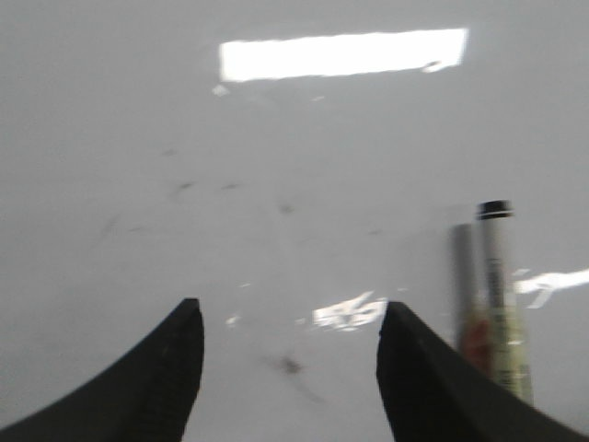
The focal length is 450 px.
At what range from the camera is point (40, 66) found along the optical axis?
220mm

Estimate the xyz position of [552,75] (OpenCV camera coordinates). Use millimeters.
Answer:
(153, -75, 271)

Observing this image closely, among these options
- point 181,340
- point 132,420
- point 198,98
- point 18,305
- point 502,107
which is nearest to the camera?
point 132,420

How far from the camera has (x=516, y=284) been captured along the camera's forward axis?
249 millimetres

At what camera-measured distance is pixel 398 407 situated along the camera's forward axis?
0.10 metres

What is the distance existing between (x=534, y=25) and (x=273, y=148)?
0.18 metres

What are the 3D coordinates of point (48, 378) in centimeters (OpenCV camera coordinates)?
(-10.9, 7.7, 20.2)

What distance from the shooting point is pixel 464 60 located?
263 mm

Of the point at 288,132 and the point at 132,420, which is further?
the point at 288,132

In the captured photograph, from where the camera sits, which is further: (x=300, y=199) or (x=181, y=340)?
(x=300, y=199)

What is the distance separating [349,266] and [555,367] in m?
0.13

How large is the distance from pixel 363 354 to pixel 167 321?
0.509ft

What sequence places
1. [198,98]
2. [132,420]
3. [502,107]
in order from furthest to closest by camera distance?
[502,107] → [198,98] → [132,420]

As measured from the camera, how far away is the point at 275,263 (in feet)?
0.74

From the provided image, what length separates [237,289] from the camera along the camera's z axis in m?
0.22

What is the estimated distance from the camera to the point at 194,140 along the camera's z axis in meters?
0.23

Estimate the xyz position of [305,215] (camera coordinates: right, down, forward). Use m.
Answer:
(0.005, 0.007, 0.233)

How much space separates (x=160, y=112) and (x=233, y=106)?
0.119 ft

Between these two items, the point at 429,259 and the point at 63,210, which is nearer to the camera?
the point at 63,210

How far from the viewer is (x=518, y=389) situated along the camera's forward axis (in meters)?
0.22

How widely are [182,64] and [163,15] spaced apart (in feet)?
0.09

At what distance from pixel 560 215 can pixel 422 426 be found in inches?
8.59

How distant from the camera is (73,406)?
6.8 cm
